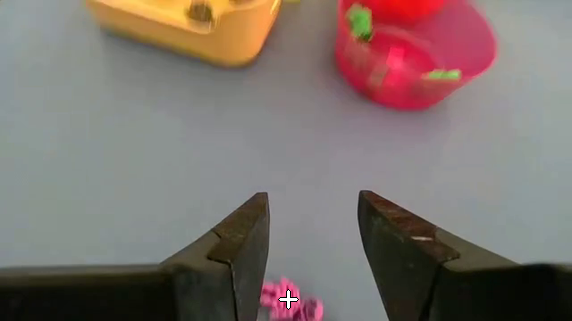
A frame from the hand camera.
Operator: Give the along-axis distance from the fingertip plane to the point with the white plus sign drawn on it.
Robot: 0.015 meters
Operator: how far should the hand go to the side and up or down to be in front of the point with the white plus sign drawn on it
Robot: 0.008 meters left and 0.059 meters down
